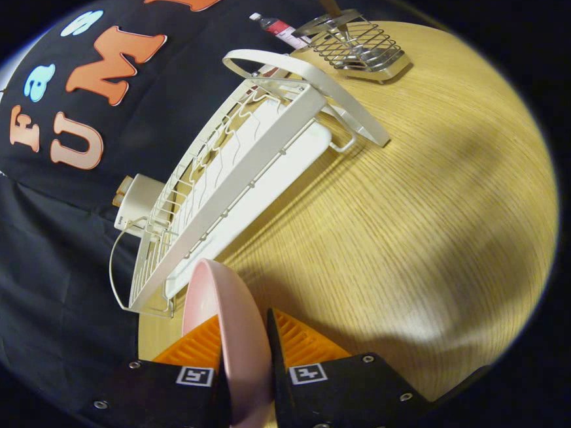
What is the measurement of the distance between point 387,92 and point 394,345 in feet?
0.77

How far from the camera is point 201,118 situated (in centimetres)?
63.9

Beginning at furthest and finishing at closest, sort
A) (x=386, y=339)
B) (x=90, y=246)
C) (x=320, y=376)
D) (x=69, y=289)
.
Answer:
1. (x=90, y=246)
2. (x=69, y=289)
3. (x=386, y=339)
4. (x=320, y=376)

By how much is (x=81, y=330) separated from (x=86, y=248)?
454 millimetres

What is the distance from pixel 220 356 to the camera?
7.2 centimetres

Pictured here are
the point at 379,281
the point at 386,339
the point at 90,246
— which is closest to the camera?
the point at 386,339

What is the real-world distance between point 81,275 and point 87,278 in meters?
0.03

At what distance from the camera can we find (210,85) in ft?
1.81

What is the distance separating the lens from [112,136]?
563 millimetres

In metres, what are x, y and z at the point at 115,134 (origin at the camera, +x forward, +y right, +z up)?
(0.562, -0.613, 0.365)

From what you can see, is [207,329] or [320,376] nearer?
[320,376]

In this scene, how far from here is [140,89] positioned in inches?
18.66

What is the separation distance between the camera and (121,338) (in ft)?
1.88

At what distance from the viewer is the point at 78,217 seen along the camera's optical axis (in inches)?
25.87

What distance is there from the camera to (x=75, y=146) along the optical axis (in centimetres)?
50.8

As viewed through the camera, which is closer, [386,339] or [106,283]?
[386,339]

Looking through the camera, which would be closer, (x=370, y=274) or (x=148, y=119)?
(x=370, y=274)

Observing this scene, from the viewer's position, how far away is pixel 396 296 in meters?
0.10

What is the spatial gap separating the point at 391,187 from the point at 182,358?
16.5cm

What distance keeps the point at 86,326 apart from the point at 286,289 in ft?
3.30

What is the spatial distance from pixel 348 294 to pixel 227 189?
0.357ft

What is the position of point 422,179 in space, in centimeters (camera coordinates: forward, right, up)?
(11.8, 9.1, 2.6)

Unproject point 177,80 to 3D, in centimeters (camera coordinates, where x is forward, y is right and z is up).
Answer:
(50.1, -31.8, 51.3)
